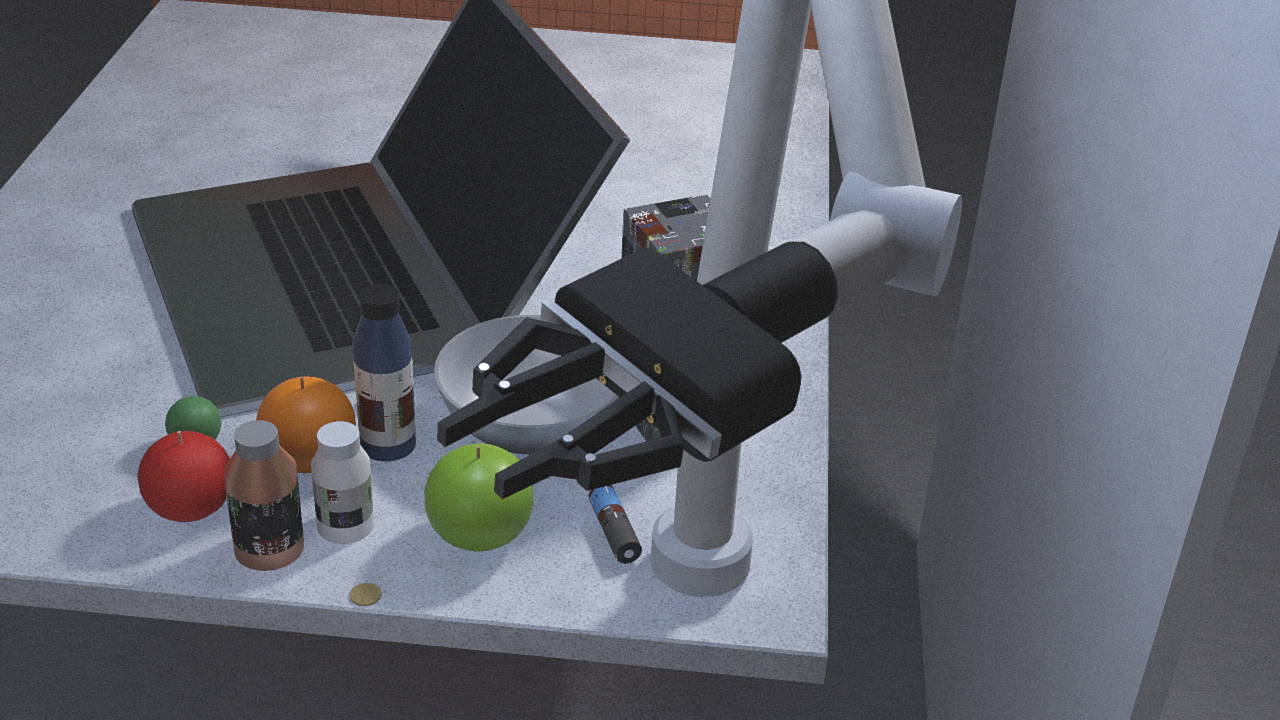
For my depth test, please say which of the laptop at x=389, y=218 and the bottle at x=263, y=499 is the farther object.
The laptop.
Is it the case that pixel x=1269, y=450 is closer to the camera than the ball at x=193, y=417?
Nope.
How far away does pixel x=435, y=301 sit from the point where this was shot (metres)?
1.47 meters.
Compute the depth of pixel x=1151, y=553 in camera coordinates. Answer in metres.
1.13 meters.
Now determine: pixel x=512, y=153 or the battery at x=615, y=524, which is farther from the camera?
Pixel x=512, y=153.
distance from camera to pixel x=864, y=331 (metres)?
2.89 meters.
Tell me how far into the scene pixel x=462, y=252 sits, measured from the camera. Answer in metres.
1.49 meters.
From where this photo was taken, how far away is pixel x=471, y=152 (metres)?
1.53 meters.
